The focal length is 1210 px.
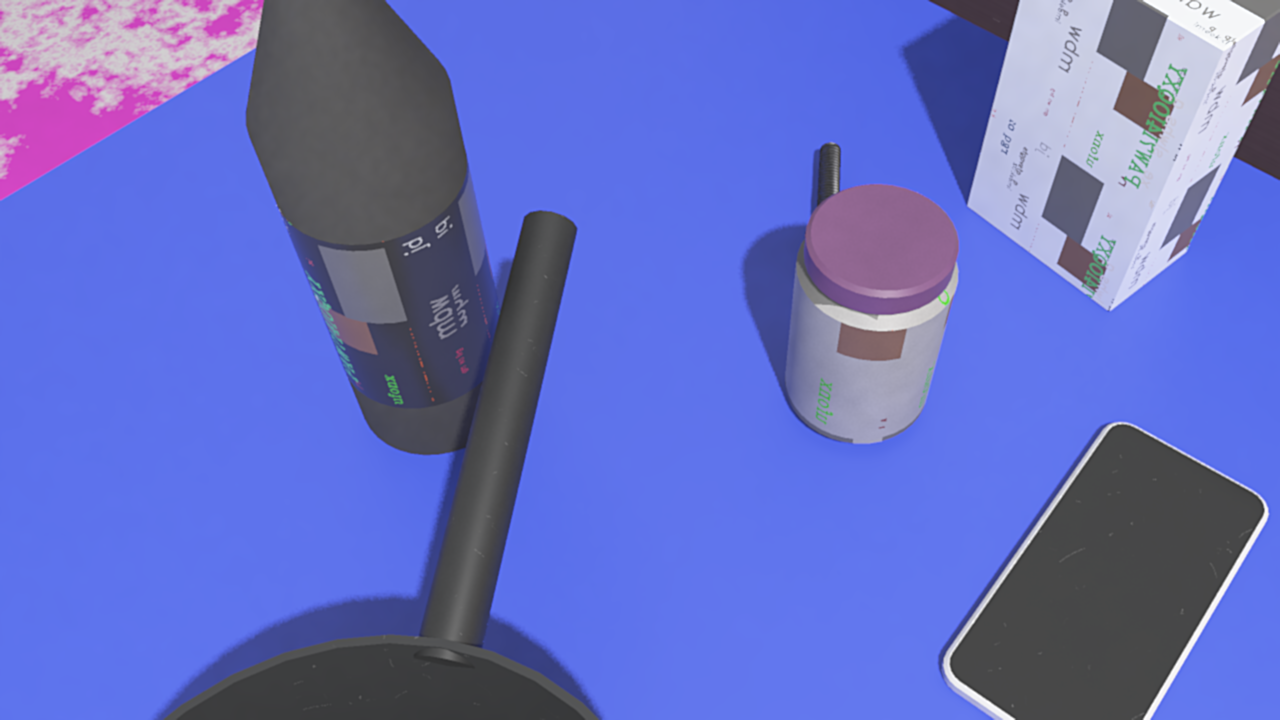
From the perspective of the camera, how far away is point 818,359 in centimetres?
52.4

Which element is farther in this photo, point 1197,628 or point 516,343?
point 1197,628

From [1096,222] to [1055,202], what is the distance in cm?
2.4

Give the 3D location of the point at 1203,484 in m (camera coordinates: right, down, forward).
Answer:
(0.250, 0.055, 0.538)

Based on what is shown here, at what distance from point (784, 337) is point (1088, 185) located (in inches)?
6.30

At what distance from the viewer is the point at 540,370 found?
44.3 cm

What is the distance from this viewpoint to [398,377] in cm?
52.2

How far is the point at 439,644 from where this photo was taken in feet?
1.29

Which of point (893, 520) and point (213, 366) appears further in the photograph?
point (213, 366)

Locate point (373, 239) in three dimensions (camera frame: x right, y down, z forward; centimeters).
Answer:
(-9.9, -4.5, 45.1)

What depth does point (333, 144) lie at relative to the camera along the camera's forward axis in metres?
0.42

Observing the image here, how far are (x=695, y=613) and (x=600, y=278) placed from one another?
0.19 metres

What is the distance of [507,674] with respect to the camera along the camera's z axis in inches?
15.51

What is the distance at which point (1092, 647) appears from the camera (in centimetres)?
49.6

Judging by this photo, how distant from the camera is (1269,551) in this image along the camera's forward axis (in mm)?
527

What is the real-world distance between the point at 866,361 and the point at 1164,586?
158mm

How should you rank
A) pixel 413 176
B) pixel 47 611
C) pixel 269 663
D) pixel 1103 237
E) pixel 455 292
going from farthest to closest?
pixel 1103 237 > pixel 47 611 > pixel 455 292 > pixel 413 176 > pixel 269 663

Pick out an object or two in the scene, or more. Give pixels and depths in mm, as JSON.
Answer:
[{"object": "jar", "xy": [869, 311], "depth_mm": 487}]
